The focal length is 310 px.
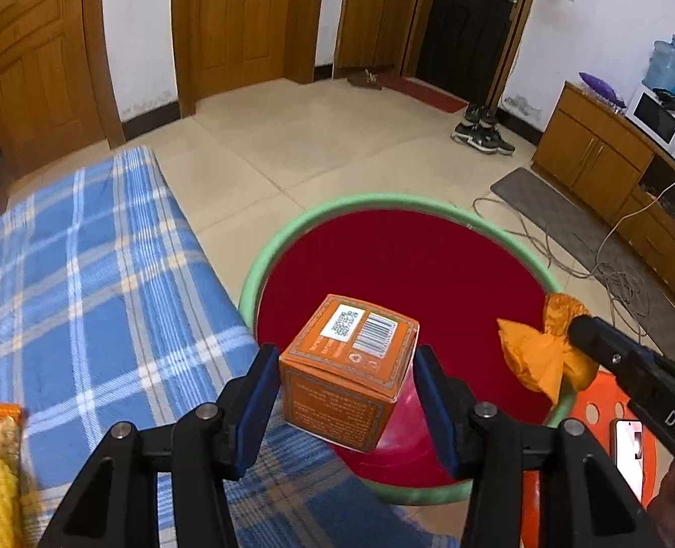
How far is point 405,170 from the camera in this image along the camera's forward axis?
1266mm

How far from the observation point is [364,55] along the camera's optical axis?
1.981 meters

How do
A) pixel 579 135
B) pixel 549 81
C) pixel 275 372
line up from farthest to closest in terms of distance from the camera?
pixel 549 81 > pixel 579 135 > pixel 275 372

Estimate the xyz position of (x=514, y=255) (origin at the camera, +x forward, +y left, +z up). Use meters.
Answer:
(0.236, -0.152, 0.015)

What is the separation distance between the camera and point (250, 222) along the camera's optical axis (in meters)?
0.995

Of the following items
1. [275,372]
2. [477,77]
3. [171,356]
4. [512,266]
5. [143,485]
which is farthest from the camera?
[477,77]

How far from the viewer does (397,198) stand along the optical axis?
0.264m

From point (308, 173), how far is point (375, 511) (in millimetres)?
1198

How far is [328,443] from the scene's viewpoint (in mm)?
129

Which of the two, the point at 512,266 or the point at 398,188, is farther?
the point at 398,188

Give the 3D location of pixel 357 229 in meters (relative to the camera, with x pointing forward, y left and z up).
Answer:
(0.273, -0.018, 0.040)

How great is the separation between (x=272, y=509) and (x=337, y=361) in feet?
0.261

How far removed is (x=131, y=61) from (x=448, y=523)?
2.030 m

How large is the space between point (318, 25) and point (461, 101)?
125.7cm

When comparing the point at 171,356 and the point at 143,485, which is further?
the point at 171,356

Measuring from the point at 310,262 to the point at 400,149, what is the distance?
1301mm

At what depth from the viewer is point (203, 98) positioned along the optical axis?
1650mm

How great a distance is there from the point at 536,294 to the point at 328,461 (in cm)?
20.5

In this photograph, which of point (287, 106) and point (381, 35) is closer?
point (287, 106)

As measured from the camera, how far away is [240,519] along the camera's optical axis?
0.100 metres

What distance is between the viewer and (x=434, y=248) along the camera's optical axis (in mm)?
288

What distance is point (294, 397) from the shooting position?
11.2 centimetres

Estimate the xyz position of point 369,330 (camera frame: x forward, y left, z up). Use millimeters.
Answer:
(116, -12, -21)
